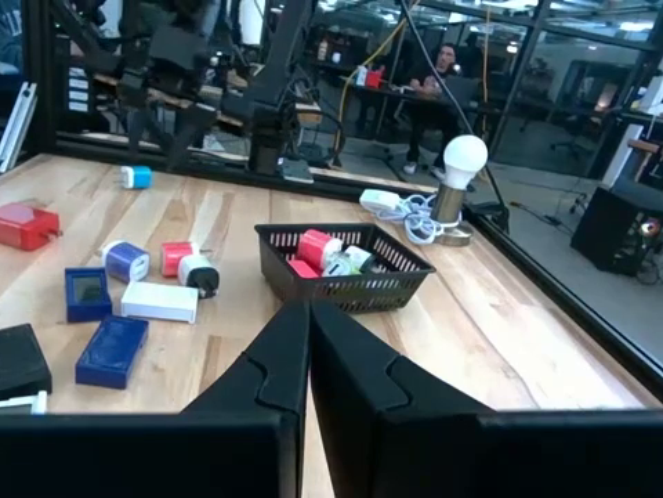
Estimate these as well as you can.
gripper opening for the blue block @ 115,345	35 mm
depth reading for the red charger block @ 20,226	438 mm
